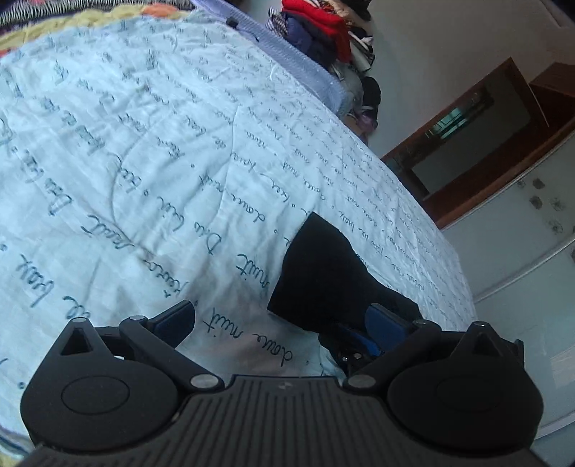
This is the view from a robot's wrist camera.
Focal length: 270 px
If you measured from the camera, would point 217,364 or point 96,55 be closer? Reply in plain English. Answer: Depth-wise, of point 217,364 and point 96,55, the nearer is point 217,364.
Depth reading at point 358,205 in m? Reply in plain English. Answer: Point 358,205 has a depth from the camera of 0.491 m.
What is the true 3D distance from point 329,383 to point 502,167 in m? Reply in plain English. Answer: The distance separating point 329,383 and point 502,167 is roughly 2.497 m.
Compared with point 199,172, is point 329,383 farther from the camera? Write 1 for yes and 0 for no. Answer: 0
